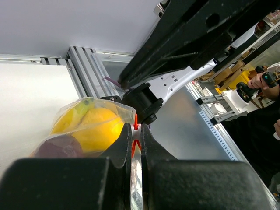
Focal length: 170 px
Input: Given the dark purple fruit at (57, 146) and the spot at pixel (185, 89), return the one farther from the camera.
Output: the spot at pixel (185, 89)
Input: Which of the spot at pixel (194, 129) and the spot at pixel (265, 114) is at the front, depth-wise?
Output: the spot at pixel (194, 129)
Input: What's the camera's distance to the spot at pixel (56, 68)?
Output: about 473 mm
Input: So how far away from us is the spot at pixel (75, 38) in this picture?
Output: about 539 mm
